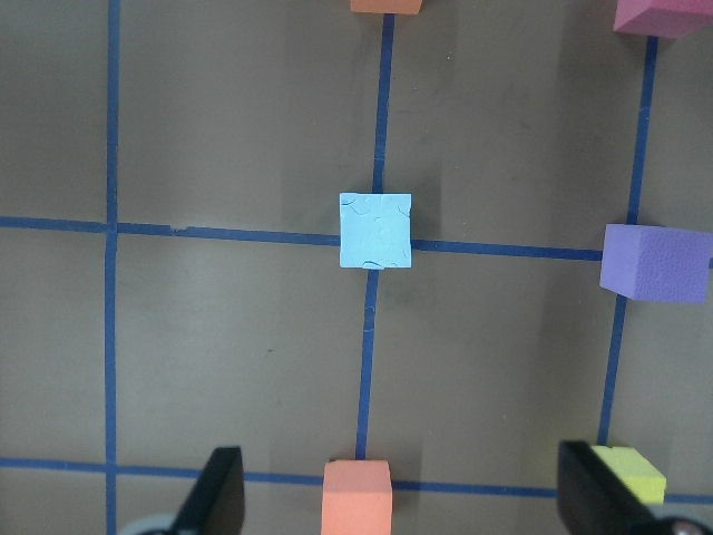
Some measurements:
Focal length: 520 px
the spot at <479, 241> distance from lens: 47.7 cm.
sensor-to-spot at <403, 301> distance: 48.4 cm.
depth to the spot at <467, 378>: 49.4 cm.
